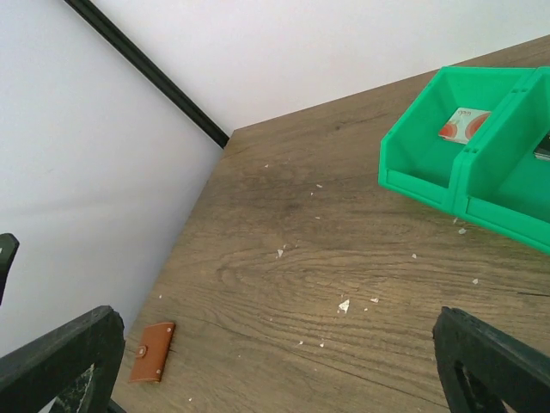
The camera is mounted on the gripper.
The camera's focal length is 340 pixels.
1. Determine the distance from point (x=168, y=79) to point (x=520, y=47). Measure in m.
0.750
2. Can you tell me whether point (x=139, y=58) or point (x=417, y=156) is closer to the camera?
point (x=417, y=156)
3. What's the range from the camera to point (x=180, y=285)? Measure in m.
0.705
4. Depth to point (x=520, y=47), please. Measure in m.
0.506
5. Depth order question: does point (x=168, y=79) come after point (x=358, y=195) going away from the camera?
yes
